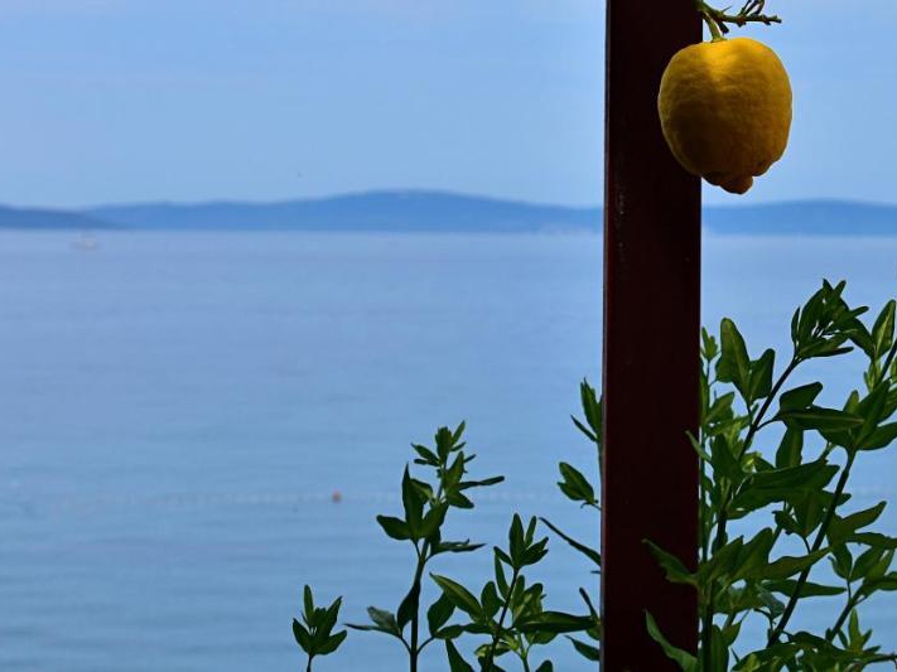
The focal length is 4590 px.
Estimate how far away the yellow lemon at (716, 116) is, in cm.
259.3
